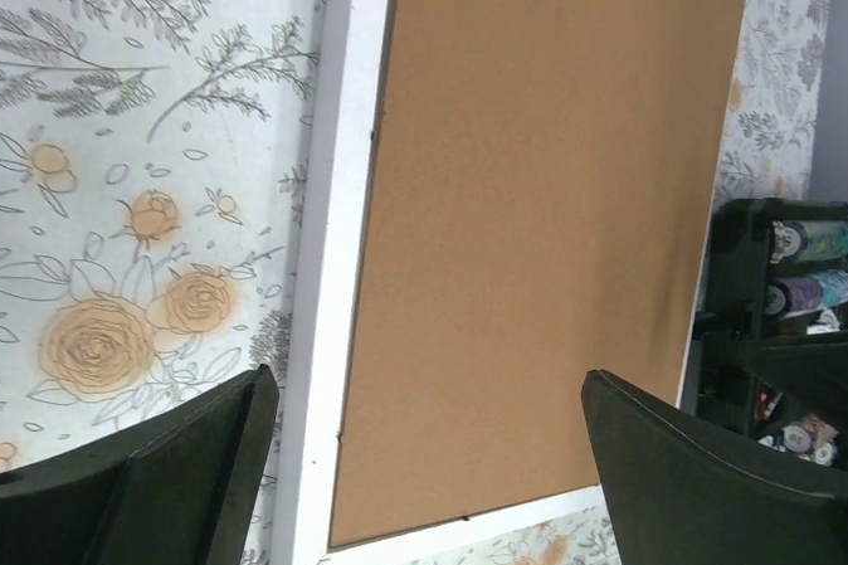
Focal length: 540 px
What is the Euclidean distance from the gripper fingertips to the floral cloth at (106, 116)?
approximately 16.2 centimetres

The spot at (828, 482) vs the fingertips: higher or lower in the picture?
lower

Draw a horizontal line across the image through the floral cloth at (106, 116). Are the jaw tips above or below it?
below

